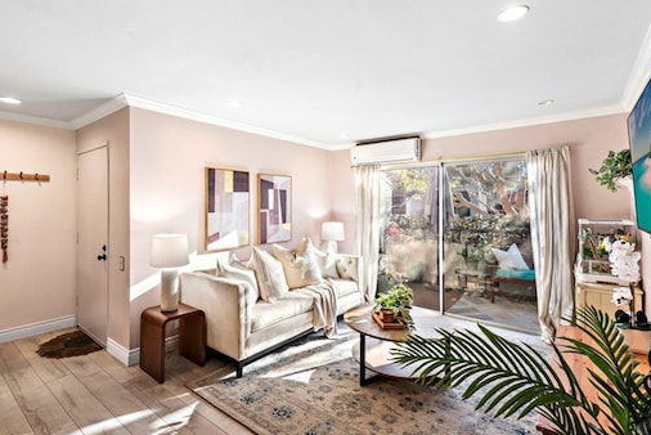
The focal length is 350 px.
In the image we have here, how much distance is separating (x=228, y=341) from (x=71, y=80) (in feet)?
7.98

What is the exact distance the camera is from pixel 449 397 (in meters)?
2.72

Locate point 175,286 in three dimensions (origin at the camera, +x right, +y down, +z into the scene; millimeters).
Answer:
(-1350, 612, 3016)

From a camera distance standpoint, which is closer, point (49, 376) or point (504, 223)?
point (49, 376)

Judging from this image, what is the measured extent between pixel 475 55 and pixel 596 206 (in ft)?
7.99

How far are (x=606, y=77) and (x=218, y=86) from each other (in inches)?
119

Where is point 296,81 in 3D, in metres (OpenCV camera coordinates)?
(-0.24, -1.07, 2.68)

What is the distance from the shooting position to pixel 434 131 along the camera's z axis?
15.0 ft

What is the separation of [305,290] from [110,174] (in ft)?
7.62

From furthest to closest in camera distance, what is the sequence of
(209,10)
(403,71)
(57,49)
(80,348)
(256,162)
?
(256,162) → (80,348) → (403,71) → (57,49) → (209,10)

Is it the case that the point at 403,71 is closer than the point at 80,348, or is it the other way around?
the point at 403,71

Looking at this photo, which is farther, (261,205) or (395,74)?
(261,205)

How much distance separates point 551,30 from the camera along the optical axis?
201cm

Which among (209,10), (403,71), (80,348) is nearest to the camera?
(209,10)

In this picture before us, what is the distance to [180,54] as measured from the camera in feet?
7.04

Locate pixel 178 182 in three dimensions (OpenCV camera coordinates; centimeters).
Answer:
(-149, -36, 336)

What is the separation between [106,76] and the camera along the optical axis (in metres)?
2.45

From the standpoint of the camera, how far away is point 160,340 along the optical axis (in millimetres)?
2764

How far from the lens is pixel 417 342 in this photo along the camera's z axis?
1.17m

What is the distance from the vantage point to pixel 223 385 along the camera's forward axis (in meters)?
2.74

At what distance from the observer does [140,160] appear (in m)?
3.04

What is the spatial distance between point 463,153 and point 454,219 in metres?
0.83

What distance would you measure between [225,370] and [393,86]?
9.16 ft
